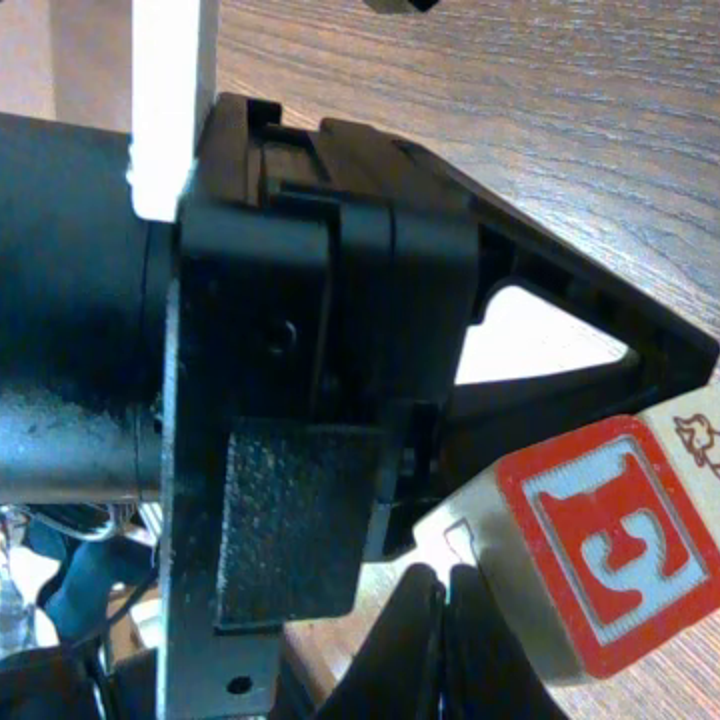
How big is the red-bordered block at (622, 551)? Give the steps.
Actual size ≈ 3.1 cm
Endpoints: (567, 434), (665, 640)
Size in pixels = √((665 - 567)² + (640 - 434)²) = 228 px
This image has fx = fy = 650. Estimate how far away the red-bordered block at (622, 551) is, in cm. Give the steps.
Distance from the camera = focal length · actual size / size in pixels = 650 · 3.1 / 228 = 8.8 cm
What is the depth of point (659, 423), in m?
0.11
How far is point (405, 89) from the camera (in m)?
0.23
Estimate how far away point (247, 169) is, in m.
0.07
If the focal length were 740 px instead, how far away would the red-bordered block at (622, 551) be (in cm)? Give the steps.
Distance from the camera = focal length · actual size / size in pixels = 740 · 3.1 / 228 = 10.1 cm
